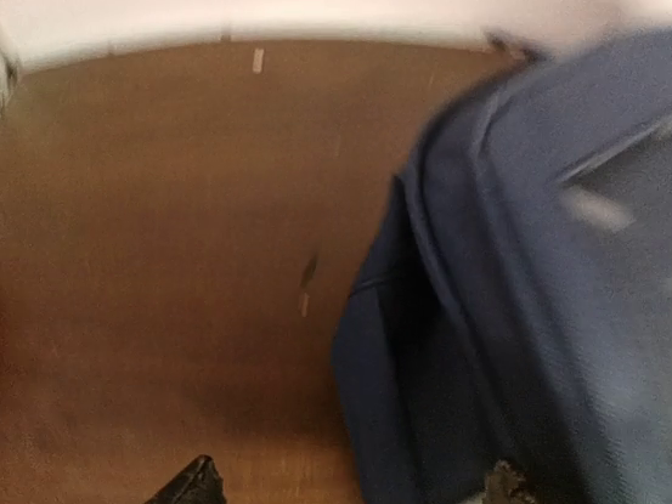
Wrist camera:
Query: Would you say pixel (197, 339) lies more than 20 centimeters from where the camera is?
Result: Nope.
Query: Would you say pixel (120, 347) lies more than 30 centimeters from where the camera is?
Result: Nope.
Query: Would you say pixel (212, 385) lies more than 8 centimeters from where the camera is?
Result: Yep.
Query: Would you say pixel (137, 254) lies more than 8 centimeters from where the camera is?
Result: Yep.
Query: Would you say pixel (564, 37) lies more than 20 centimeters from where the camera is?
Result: Yep.
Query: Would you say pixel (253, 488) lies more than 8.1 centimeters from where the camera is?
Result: Yep.
